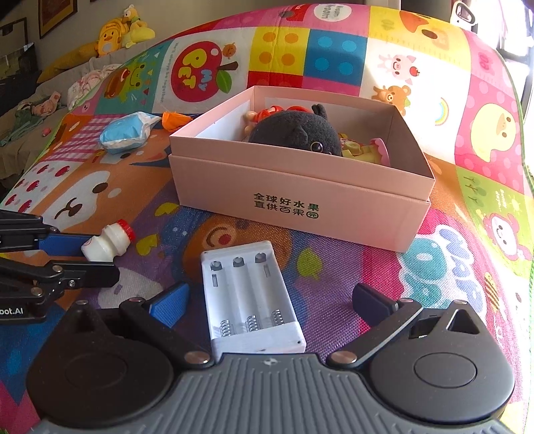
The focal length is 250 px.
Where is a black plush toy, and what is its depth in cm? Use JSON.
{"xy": [290, 128], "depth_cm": 19.3}
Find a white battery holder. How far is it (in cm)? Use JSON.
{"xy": [251, 312], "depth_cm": 13.5}
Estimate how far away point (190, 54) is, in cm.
39.2
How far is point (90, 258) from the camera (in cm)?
14.3
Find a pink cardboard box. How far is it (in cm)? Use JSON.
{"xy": [340, 198], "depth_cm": 16.2}
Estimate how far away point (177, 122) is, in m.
0.340
